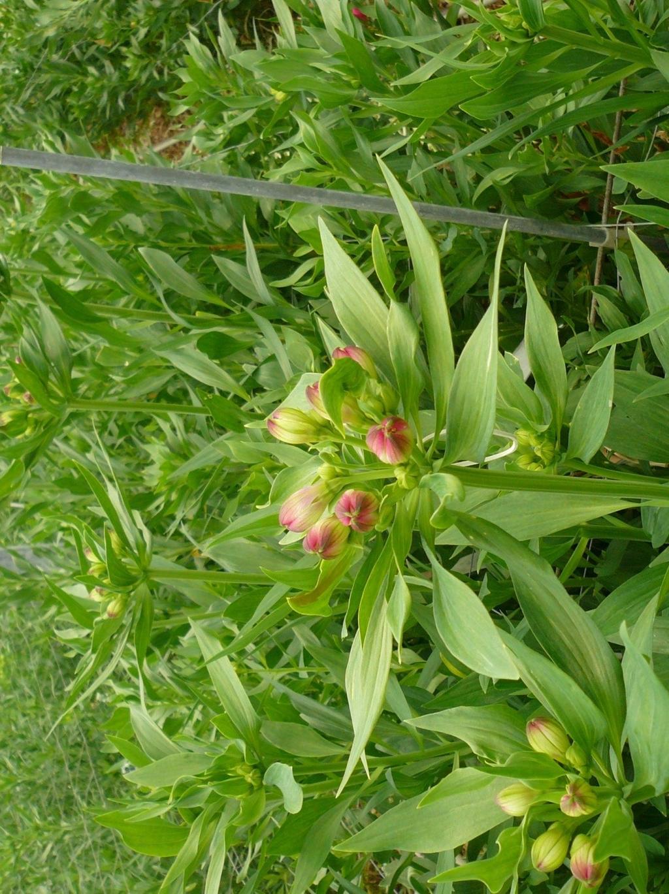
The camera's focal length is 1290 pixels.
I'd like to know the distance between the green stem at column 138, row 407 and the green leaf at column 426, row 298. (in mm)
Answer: 428mm.
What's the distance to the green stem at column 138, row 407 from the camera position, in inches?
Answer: 35.2in.
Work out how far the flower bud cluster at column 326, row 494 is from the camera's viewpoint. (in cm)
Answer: 51.9cm.
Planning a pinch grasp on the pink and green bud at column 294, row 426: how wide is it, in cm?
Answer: 1.4cm.
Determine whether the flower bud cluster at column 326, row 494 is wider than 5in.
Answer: No.
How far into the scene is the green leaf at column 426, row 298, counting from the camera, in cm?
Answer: 50.3cm.
